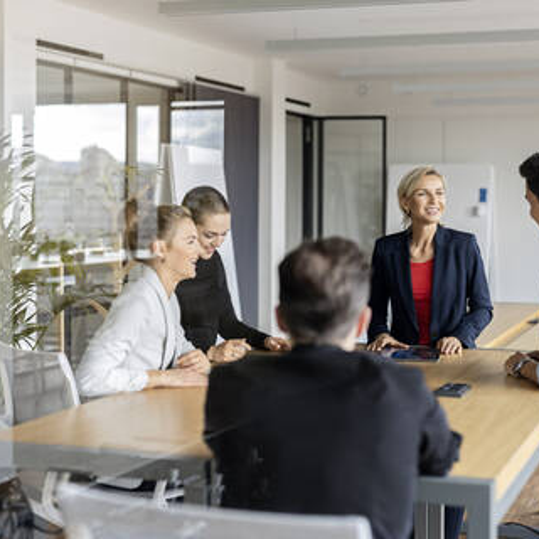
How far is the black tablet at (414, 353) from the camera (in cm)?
347.8
